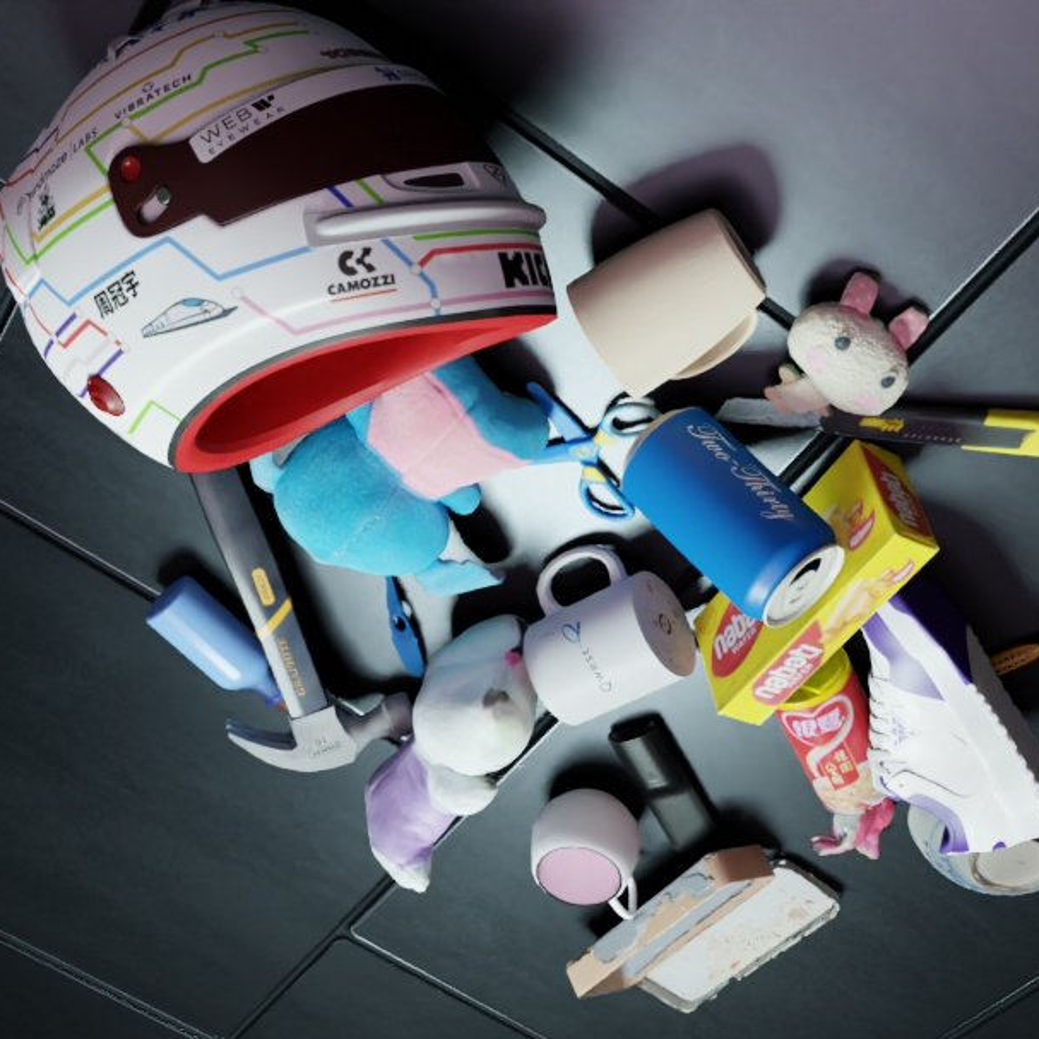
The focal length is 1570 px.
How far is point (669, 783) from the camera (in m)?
1.266
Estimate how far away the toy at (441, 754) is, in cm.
119.5
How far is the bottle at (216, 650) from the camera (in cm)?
122.8
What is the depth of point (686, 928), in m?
1.323
